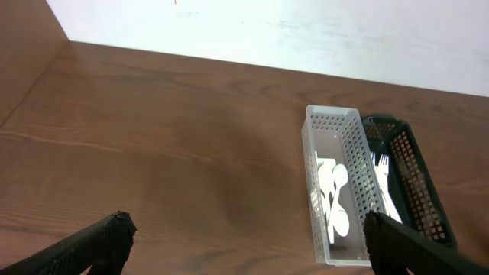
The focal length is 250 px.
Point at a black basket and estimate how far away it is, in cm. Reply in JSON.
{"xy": [391, 140], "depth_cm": 61.9}
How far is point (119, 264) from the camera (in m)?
0.087
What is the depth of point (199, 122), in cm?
63.8
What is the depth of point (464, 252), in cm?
52.4
